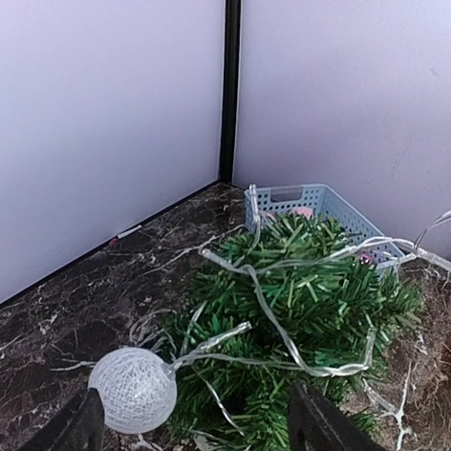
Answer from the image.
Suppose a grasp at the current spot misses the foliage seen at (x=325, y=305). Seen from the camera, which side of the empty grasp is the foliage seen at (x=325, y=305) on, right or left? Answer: right
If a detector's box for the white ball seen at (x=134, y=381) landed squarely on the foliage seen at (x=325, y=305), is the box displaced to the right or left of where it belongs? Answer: right
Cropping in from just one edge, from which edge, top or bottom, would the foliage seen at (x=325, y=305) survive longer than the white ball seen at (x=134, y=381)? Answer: bottom
